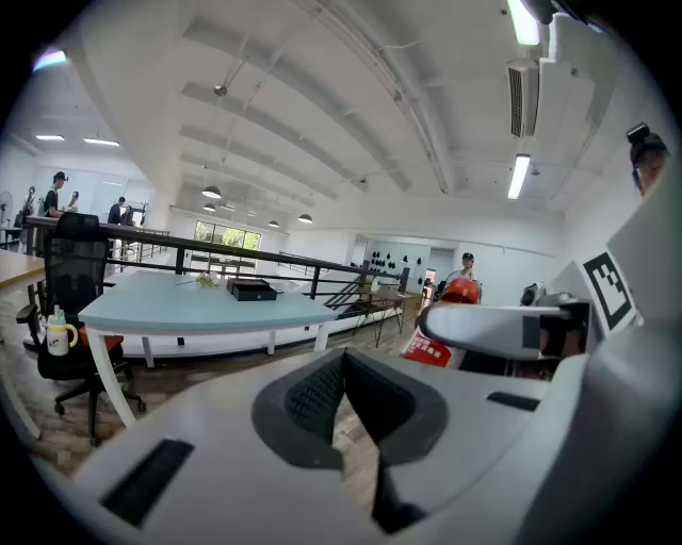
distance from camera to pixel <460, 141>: 191.8 cm
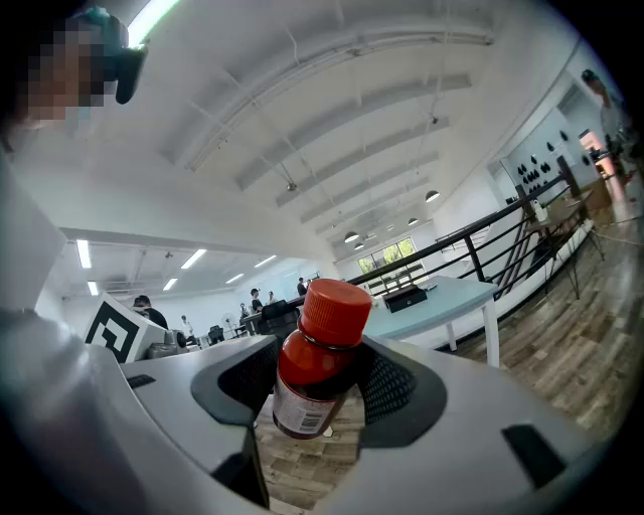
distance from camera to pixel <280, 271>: 582.9 cm
